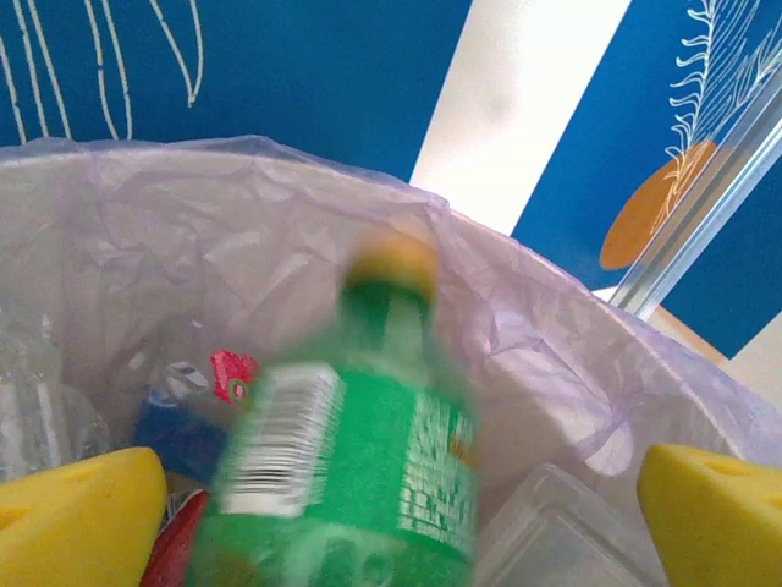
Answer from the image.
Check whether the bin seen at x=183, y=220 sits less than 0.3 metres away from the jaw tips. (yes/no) Yes
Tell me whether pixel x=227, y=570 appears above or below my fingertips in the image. Below
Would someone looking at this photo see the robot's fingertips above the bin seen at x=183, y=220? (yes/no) No
